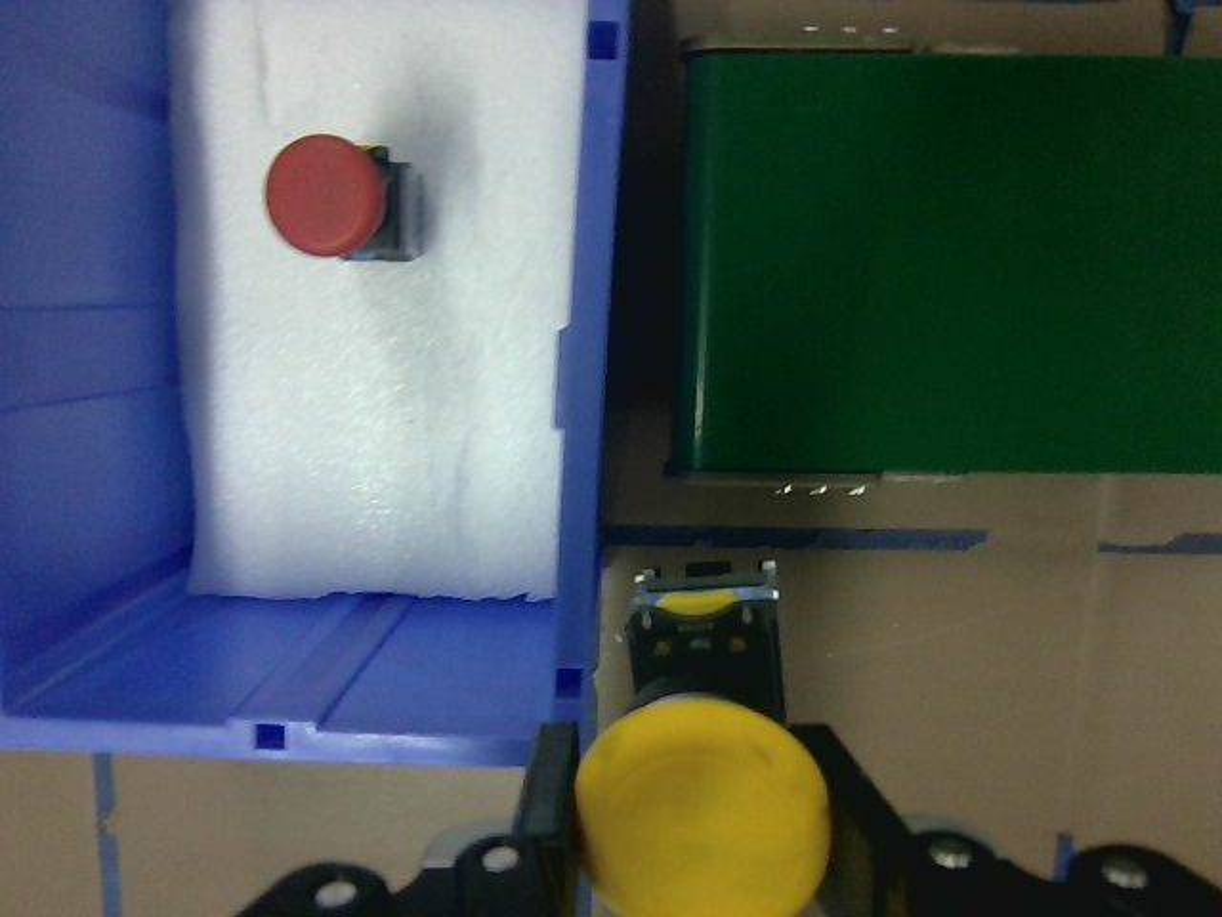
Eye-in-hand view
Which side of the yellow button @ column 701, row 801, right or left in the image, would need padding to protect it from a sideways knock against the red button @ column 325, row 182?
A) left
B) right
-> A)
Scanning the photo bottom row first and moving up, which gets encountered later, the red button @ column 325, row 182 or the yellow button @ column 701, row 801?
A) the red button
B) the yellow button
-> A)
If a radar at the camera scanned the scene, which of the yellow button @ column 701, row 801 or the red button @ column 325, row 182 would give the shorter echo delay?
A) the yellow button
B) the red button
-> A)
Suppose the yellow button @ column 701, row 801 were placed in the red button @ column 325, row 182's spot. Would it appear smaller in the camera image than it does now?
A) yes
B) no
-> A)
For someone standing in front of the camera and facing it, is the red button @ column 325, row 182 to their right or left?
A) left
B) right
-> B)
